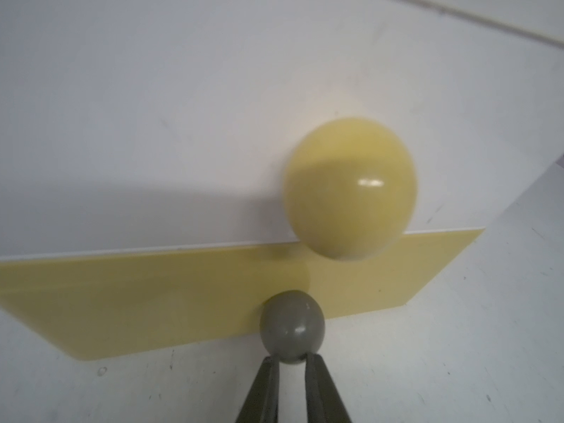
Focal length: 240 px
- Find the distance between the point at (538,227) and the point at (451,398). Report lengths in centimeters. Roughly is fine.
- Between the point at (538,227) and the point at (451,398), the distance is 26 centimeters.
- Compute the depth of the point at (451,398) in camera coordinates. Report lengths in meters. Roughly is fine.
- The point at (451,398) has a depth from the camera of 0.13 meters.
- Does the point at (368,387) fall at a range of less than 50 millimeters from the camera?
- no
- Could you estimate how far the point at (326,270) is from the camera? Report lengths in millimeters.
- Along the camera's viewing axis, the point at (326,270) is 98 millimeters out.
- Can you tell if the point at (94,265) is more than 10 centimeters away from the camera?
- no
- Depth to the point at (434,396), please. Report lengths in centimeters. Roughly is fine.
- From the lens, the point at (434,396) is about 13 centimeters away.
